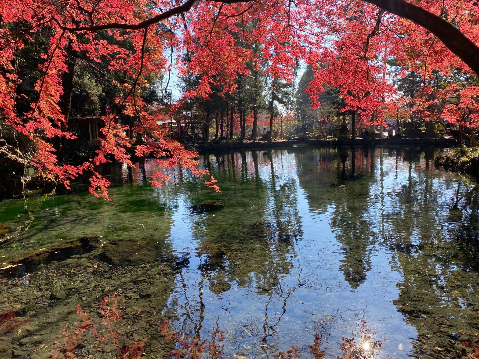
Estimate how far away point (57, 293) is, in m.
4.098
